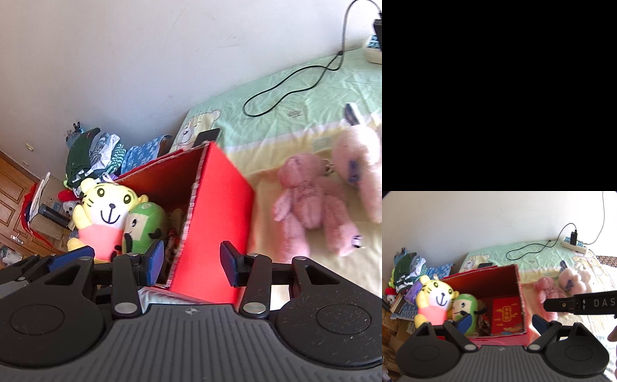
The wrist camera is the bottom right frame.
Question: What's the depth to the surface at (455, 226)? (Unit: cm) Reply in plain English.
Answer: Depth: 53.5 centimetres.

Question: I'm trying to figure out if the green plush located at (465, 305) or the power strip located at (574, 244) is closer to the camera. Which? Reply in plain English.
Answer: Should be the green plush.

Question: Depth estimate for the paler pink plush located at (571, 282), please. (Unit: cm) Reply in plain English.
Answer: That's 29.4 centimetres.

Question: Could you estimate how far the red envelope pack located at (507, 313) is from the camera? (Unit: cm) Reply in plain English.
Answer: The red envelope pack located at (507, 313) sits about 29.4 centimetres away.

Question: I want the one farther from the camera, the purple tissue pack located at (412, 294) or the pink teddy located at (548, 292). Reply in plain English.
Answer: Looks like the purple tissue pack.

